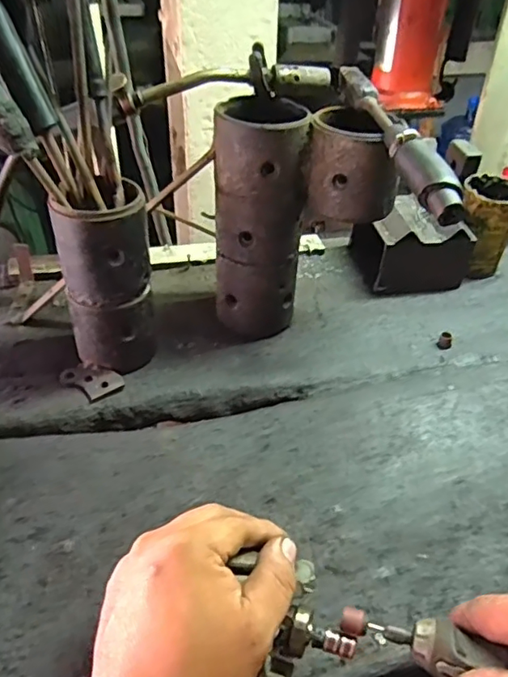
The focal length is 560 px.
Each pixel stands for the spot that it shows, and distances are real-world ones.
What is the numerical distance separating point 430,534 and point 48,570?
0.304 m

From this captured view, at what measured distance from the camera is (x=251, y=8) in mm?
729

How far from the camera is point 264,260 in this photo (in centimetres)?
57.4

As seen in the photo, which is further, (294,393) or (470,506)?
(294,393)

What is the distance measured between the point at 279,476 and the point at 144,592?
0.707ft

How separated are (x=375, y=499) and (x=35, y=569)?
0.921ft

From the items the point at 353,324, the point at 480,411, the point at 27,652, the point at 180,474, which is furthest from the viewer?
the point at 353,324

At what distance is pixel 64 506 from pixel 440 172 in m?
0.392

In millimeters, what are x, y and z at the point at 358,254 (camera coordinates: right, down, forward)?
(142, -114, 759)

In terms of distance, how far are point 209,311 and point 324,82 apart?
27.1 centimetres

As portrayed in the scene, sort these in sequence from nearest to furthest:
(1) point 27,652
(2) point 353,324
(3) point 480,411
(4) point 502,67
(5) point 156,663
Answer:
(5) point 156,663 < (1) point 27,652 < (3) point 480,411 < (2) point 353,324 < (4) point 502,67

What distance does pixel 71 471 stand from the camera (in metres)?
0.487

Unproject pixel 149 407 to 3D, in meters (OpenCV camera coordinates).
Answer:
(-0.105, 0.070, 0.565)

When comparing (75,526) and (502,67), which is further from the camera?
(502,67)

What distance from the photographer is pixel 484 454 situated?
513 mm

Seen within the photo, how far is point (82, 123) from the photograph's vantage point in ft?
1.641

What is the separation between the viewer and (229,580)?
303 mm

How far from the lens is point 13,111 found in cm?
44.6

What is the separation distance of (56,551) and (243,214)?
340 mm

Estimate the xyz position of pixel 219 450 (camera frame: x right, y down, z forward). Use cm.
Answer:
(-3.2, 10.5, 51.7)

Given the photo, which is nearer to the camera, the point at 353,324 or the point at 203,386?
the point at 203,386

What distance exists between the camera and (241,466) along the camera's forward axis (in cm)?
50.5

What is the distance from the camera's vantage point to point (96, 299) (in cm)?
52.6
